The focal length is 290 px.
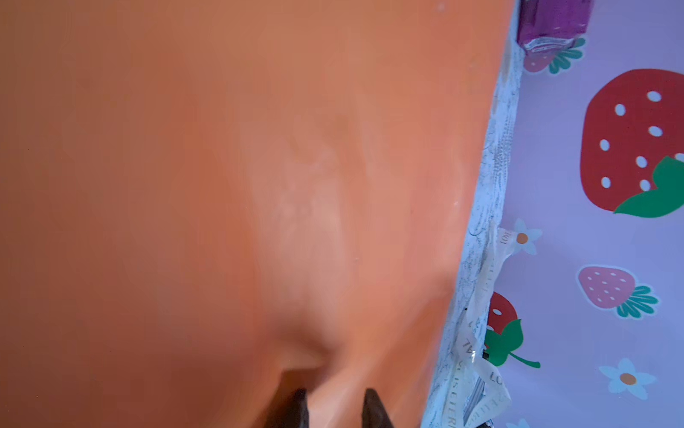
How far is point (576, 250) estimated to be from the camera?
18.32 inches

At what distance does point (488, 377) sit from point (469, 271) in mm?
121

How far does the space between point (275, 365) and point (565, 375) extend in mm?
627

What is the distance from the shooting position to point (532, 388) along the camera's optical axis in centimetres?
52.8

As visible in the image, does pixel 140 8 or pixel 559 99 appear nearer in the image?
pixel 140 8

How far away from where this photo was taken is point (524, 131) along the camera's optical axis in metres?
0.493

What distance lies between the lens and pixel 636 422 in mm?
440

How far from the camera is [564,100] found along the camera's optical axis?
1.499ft

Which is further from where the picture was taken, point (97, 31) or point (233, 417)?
point (233, 417)

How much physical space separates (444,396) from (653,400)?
37.3 centimetres

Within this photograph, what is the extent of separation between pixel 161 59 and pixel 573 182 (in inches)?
22.46

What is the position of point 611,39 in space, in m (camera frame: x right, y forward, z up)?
(0.369, 0.420, 0.221)

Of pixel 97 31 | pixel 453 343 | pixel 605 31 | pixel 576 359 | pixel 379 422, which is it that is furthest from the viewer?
pixel 576 359

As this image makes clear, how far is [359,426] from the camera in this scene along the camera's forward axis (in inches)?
4.85

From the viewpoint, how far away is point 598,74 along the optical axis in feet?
1.416

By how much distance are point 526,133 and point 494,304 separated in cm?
29.6

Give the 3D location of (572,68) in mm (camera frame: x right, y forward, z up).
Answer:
(340, 448, 198)

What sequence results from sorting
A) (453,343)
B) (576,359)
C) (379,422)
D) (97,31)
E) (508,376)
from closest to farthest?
(97,31), (379,422), (453,343), (576,359), (508,376)

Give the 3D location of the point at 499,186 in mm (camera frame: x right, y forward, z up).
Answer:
(226, 419, 35)

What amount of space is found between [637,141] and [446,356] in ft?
1.289

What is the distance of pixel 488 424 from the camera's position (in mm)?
501

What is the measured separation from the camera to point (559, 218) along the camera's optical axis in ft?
1.559

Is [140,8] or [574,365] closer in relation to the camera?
[140,8]
